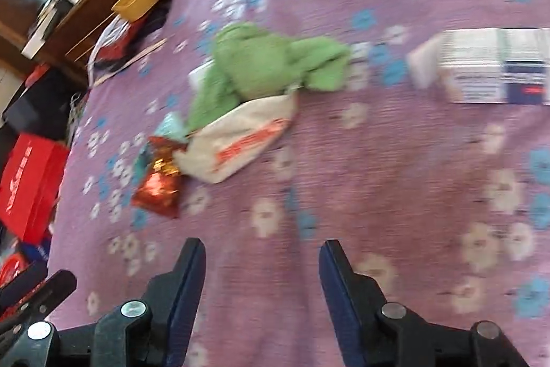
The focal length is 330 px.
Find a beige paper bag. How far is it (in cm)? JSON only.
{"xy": [242, 135], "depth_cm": 23.7}
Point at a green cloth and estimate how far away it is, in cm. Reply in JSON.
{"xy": [266, 60], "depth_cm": 23.8}
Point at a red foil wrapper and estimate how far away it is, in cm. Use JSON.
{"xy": [158, 187], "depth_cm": 27.7}
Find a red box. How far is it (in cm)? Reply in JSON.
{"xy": [30, 187], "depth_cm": 89.8}
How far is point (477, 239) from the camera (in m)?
0.150
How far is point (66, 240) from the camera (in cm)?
40.0
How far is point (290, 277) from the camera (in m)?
0.205
